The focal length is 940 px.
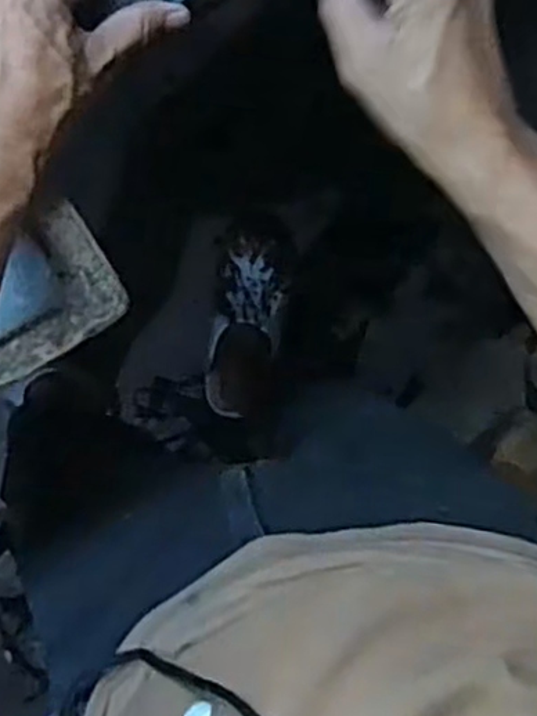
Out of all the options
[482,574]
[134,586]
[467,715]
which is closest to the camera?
[467,715]

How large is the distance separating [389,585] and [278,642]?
63mm

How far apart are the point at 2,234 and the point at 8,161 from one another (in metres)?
0.039

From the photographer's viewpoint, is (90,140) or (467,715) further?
(90,140)

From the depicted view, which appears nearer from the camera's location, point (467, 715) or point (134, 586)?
point (467, 715)

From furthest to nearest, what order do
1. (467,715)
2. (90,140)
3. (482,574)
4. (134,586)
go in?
(90,140) > (134,586) > (482,574) > (467,715)

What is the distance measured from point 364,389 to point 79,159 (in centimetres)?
54.7

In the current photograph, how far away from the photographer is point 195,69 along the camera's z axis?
125.4 cm

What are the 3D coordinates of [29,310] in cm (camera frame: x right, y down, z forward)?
(-11.3, -2.3, 44.1)

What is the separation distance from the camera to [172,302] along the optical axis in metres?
1.354

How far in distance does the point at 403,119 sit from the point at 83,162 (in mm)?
946

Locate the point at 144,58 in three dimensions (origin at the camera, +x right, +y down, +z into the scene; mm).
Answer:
(-171, -414, 1247)

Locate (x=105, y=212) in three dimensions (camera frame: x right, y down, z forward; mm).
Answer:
(-233, -210, 1317)

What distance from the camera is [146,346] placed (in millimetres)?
1367

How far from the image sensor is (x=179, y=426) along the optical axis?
137.4 centimetres

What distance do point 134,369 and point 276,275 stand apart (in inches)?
9.80

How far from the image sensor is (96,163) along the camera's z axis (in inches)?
51.07

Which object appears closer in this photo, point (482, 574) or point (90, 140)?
point (482, 574)

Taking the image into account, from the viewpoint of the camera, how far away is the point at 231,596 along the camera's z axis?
1.665 ft

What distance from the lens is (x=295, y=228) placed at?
4.383 feet

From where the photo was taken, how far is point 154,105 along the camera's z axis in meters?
1.278

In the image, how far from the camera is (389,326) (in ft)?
4.667

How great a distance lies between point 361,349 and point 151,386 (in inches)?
12.74
